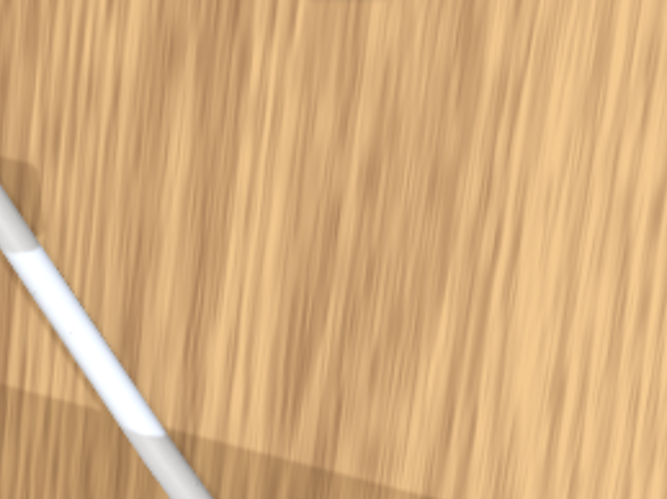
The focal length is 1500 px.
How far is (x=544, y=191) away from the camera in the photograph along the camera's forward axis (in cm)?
16.9

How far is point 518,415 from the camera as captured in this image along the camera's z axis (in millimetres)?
174

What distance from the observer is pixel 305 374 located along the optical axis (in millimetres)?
174

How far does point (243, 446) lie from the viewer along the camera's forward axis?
0.176m

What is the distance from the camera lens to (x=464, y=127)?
0.167 meters

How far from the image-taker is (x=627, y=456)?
17.4cm

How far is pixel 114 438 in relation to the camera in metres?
0.176

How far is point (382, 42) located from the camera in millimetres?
166

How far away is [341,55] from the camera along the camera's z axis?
0.546 feet
